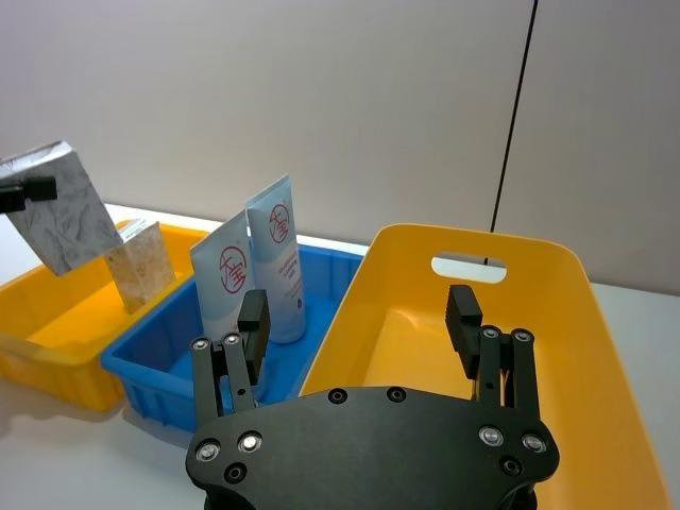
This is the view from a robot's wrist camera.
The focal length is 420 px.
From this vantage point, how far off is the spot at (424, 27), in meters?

0.472 m

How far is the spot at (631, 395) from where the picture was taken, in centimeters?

22.4 cm

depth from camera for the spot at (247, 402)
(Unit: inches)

5.4 in

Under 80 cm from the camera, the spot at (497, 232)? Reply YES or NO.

YES

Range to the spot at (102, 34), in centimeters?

59.8 cm

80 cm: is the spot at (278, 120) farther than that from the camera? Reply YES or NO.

NO

